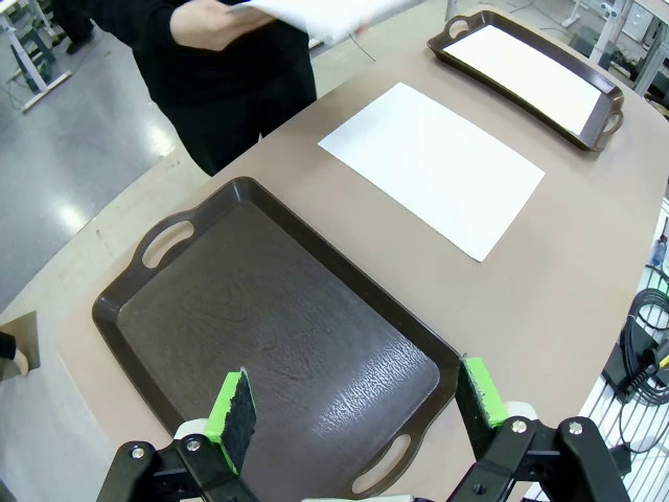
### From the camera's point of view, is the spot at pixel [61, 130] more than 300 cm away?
No.

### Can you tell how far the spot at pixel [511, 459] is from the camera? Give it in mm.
76 mm or so.

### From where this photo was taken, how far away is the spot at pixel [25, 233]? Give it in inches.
About 63.1 in.

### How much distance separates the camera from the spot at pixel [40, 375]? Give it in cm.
About 125.9 cm from the camera.

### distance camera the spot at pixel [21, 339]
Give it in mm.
Roughly 1331 mm from the viewpoint.

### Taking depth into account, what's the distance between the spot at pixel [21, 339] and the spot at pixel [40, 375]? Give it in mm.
It comes to 243 mm.

